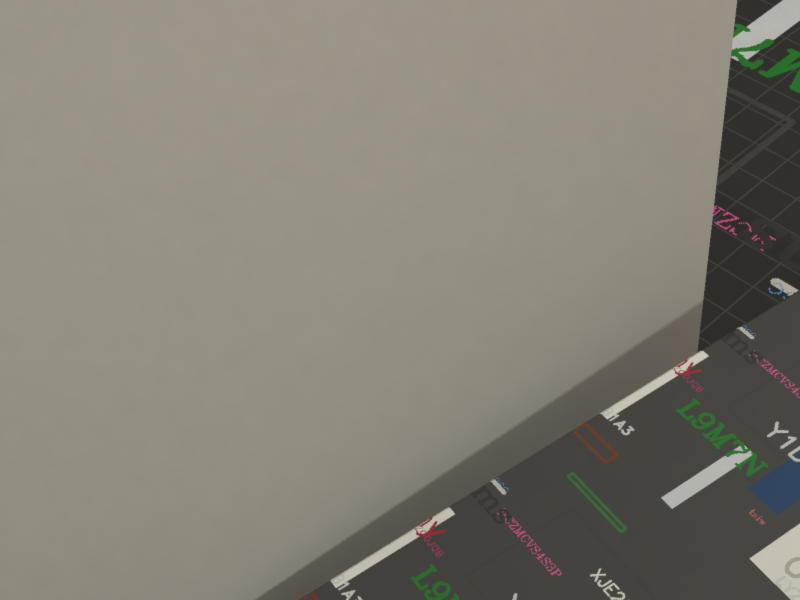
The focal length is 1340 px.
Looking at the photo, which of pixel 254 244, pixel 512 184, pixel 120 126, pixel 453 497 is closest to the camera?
pixel 120 126

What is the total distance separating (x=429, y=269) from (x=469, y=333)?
0.093ft

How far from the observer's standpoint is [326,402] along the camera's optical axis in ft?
0.906

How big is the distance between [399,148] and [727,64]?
0.097 m

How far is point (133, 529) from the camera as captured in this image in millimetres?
259

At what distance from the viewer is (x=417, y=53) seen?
9.26 inches

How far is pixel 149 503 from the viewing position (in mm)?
257

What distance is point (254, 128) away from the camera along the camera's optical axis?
0.220 metres

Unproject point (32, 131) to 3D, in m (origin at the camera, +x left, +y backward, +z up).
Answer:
(0.053, -0.193, 0.024)

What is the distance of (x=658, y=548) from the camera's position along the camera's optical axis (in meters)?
0.291

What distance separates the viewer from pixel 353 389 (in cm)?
28.0

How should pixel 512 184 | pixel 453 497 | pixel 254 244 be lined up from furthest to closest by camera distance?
1. pixel 453 497
2. pixel 512 184
3. pixel 254 244

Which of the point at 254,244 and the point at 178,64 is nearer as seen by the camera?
the point at 178,64

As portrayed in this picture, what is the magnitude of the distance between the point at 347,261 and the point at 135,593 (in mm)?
81

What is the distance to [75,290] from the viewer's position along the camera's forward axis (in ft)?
0.705

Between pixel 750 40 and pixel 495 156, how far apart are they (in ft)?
0.927

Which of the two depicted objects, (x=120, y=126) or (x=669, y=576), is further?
(x=669, y=576)

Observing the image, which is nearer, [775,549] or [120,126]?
[120,126]

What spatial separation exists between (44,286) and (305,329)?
6.2cm

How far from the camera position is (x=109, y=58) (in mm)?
194

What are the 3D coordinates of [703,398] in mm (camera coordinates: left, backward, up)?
(-72, -317, -23)

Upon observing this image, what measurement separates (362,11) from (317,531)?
12.9 centimetres

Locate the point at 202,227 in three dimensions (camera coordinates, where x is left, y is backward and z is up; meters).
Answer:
(0.033, -0.225, 0.012)
